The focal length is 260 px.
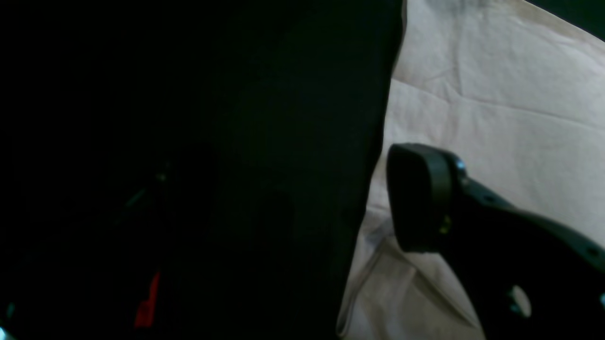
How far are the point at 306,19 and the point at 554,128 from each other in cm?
25.5

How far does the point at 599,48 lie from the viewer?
256 mm

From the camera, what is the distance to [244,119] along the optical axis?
22.5 cm

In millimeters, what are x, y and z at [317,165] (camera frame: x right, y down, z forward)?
(8, -6, 222)

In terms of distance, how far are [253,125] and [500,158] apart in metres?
0.225

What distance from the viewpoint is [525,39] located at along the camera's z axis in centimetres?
24.8

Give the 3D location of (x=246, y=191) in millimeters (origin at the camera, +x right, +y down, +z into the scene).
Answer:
(-52, 16, 218)

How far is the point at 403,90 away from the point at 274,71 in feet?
0.387

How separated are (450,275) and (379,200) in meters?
0.083

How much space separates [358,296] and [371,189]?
0.089 metres

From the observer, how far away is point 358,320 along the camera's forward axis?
207 mm

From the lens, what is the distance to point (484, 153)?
0.763 ft

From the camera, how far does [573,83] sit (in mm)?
246

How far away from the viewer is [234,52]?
231mm

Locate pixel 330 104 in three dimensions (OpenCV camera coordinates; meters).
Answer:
(0.020, -0.060, 0.228)

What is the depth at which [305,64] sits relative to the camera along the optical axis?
0.231 meters

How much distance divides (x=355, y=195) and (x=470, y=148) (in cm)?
11.5

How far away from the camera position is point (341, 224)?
217 mm
